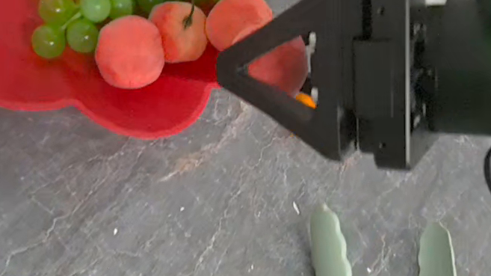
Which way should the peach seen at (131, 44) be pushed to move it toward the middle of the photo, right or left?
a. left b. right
b
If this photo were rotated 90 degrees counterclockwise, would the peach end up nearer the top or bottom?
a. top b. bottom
b
